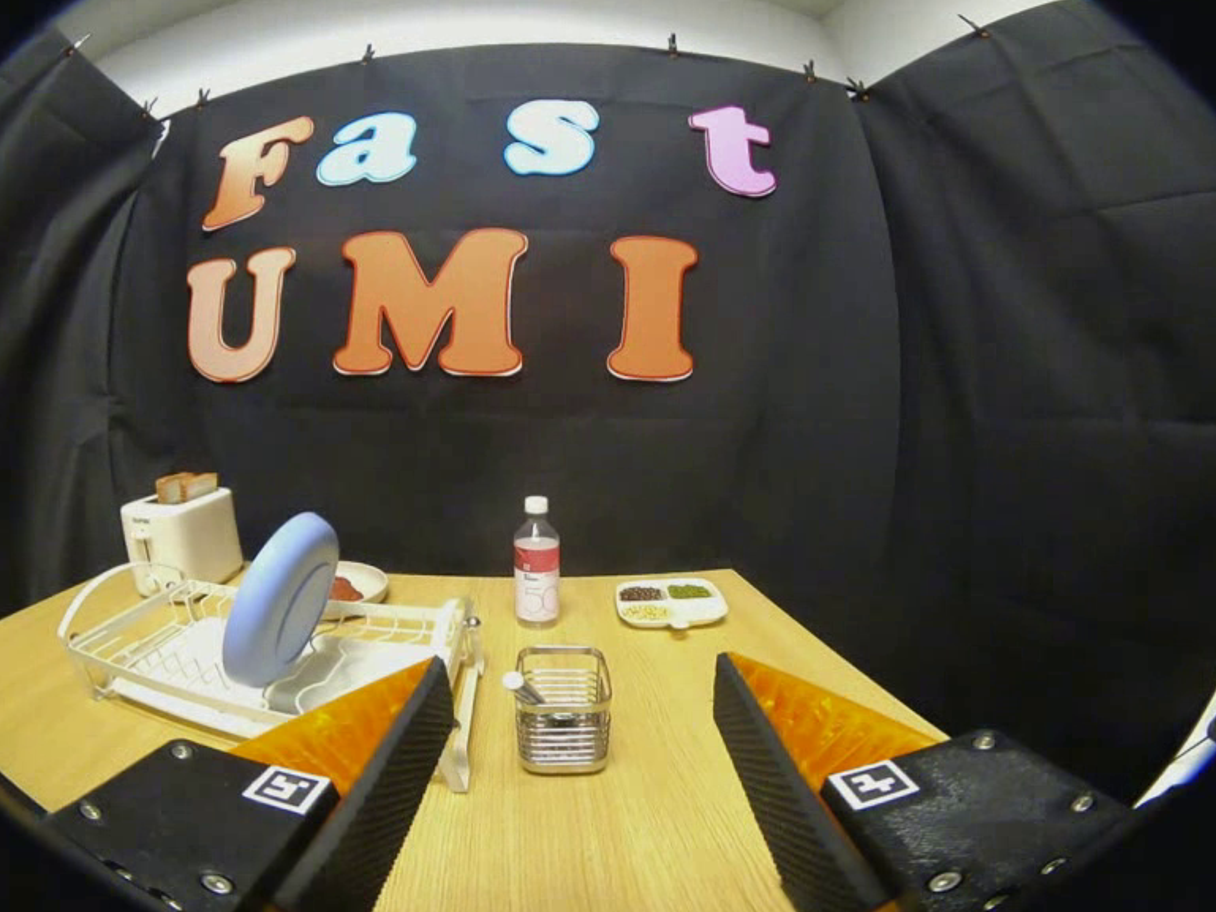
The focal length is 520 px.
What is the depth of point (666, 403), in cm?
89.6
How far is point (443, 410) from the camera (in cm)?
88.3
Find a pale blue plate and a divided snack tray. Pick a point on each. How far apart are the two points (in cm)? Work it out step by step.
Pale blue plate: at (280, 598), depth ≈ 34.0 cm
Divided snack tray: at (671, 601), depth ≈ 68.6 cm
Offset in the image plane ≈ 37.4 cm
Depth offset = 68.6 - 34.0 = 34.6 cm
Distance = √(offset in the image plane² + depth offset²) = √(37.4² + 34.6²) = 51.0 cm
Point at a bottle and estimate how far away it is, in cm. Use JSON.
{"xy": [535, 561], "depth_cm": 62.3}
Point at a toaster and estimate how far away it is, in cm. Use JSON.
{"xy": [181, 531], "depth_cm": 56.6}
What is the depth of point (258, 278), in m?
0.839
